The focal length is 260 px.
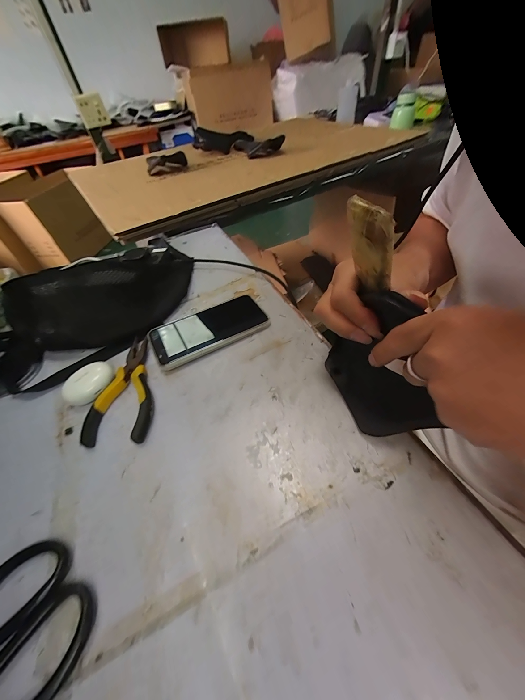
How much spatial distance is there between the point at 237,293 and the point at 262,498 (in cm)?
30.6

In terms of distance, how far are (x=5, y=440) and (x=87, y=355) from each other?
0.128 meters

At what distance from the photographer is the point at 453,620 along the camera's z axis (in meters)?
0.173

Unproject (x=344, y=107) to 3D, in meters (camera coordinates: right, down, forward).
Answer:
(0.384, -1.141, 1.202)

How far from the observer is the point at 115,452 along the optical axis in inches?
10.63

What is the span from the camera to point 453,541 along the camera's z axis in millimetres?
200

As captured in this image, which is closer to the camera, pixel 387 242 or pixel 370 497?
pixel 387 242

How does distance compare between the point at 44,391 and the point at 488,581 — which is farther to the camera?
the point at 44,391

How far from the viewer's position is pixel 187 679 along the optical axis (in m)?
0.169

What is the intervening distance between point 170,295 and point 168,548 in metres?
0.344

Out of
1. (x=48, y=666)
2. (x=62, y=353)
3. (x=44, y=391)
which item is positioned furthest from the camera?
(x=62, y=353)

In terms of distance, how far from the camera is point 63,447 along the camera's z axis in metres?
0.280

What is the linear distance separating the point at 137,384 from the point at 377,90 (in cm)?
210.9

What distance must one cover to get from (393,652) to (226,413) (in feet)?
0.705

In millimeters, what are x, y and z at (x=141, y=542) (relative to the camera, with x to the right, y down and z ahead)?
(-103, 165, 219)

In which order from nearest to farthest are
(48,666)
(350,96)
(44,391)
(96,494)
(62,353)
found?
(48,666), (96,494), (44,391), (62,353), (350,96)

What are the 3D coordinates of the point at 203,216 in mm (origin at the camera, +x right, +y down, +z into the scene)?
(-143, -322, 615)

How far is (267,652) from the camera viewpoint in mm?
172

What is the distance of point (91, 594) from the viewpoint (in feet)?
0.652

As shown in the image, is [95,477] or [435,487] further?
[95,477]

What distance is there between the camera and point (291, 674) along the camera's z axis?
0.539 ft

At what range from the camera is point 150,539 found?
0.721 ft

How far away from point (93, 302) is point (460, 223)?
18.75 inches
